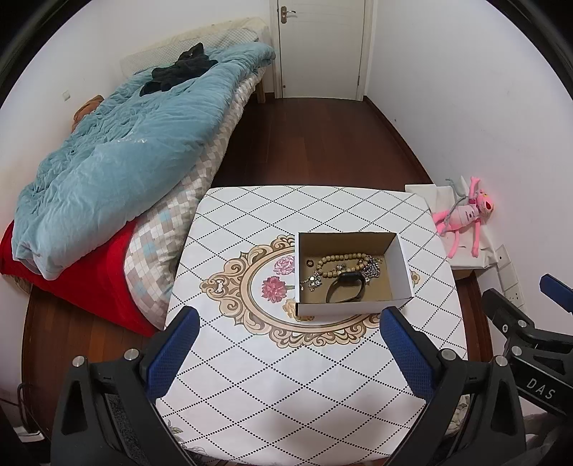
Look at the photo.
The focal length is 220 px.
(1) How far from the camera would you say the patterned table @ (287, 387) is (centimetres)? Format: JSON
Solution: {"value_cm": 27.5}
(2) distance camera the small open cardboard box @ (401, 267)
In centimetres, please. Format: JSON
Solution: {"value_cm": 31.7}
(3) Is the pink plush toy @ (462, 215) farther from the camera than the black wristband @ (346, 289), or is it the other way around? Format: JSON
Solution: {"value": "pink plush toy"}
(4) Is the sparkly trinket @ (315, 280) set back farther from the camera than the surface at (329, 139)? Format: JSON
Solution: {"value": false}
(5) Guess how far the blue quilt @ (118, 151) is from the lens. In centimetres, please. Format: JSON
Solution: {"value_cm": 35.7}
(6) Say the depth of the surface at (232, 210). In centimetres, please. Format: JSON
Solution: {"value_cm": 46.4}
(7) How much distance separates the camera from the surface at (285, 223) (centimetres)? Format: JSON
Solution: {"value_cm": 44.1}
